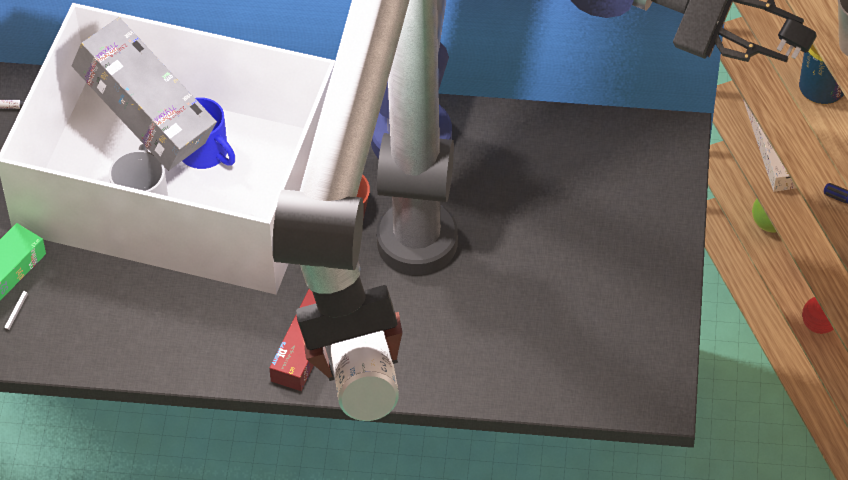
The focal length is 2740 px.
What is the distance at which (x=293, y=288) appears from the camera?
3.893m

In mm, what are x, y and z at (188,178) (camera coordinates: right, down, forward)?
(-344, -90, 4006)

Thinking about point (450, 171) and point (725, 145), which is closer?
point (450, 171)

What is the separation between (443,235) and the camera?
390.1cm

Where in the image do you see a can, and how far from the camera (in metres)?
(365, 377), 3.315 metres

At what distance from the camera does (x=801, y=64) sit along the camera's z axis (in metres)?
4.340

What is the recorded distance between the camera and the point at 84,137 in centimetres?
405.3

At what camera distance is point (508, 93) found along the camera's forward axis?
168.94 inches

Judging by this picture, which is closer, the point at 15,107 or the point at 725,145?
the point at 15,107

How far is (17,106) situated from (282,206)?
3.201 ft

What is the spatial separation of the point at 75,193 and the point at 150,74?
0.199 metres

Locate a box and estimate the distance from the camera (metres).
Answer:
[143,93], 3.846 metres

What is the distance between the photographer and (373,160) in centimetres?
402.6

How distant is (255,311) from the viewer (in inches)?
152.36

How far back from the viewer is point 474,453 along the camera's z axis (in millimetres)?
4715

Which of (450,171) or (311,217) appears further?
(450,171)

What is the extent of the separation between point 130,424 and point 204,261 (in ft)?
3.125

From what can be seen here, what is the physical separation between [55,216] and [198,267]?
0.215 metres

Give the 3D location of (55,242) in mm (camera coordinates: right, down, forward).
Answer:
(-530, 4, 3945)
